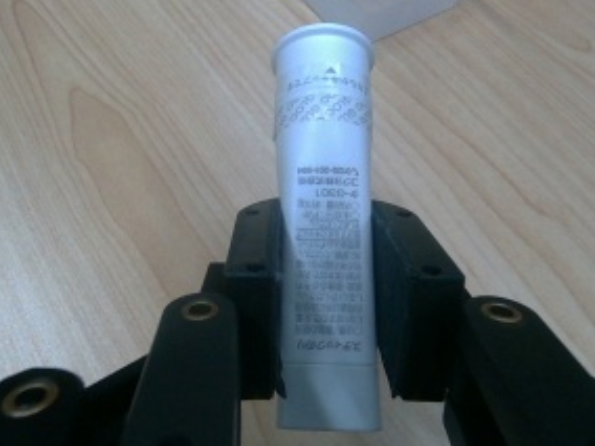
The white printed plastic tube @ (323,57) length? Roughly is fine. 9 centimetres
